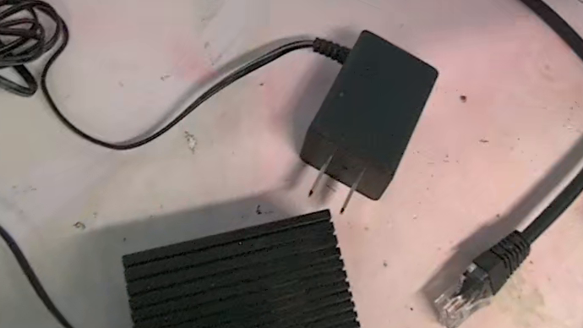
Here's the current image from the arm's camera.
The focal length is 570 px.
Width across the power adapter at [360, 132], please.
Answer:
35mm
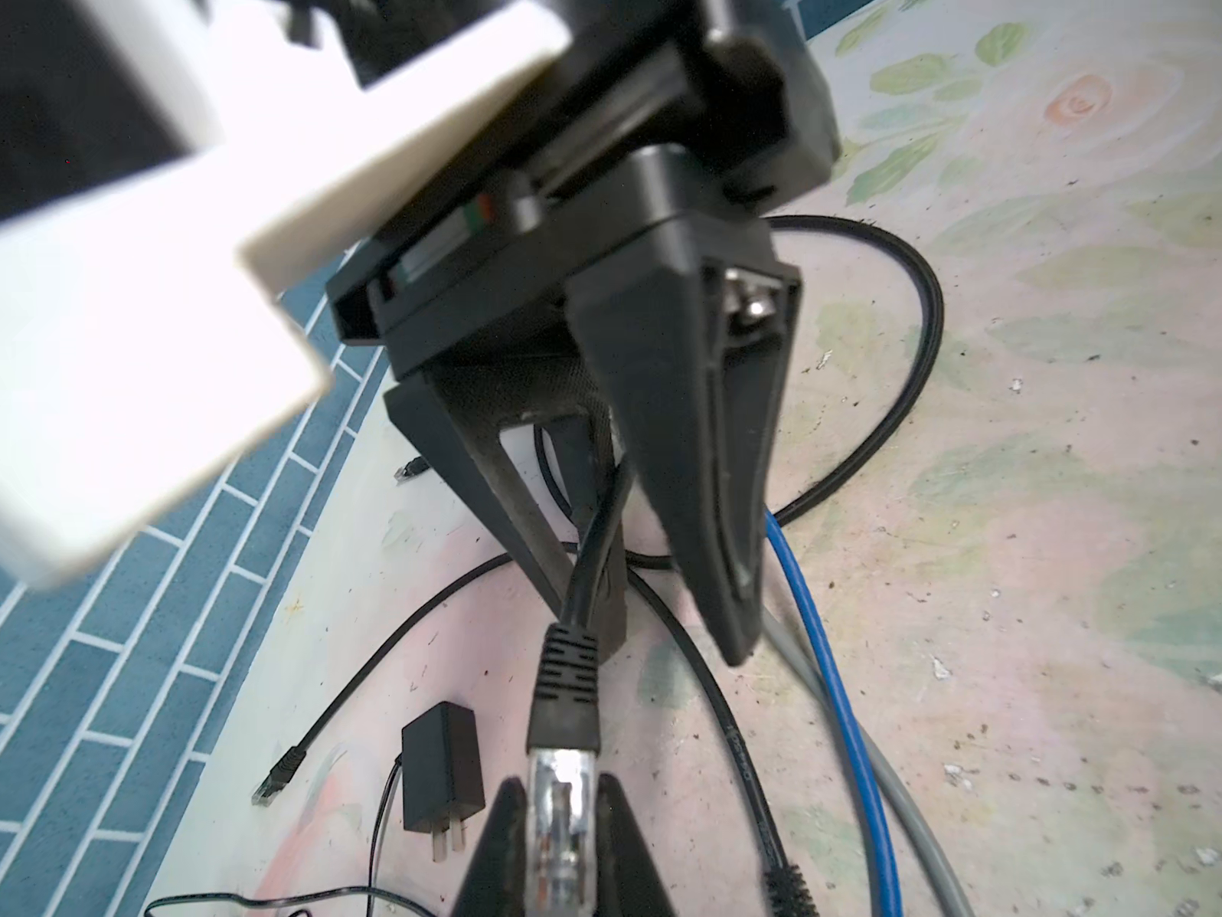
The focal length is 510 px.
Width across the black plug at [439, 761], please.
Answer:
40mm
